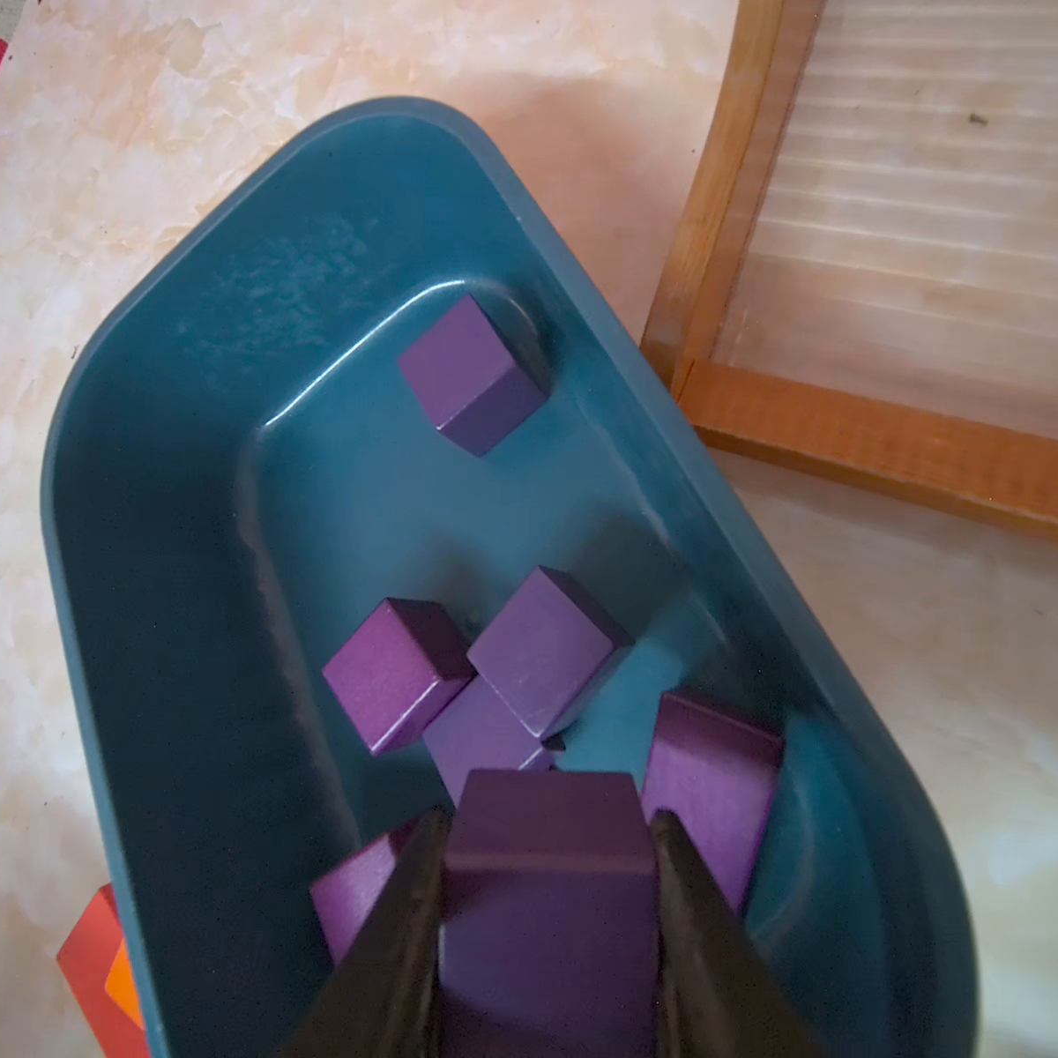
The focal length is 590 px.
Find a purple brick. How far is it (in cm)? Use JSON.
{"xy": [547, 938], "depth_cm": 7.0}
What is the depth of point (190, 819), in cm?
15.6
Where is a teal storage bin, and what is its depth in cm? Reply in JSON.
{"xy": [258, 494], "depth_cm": 22.9}
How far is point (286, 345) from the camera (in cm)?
21.4
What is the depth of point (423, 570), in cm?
20.0
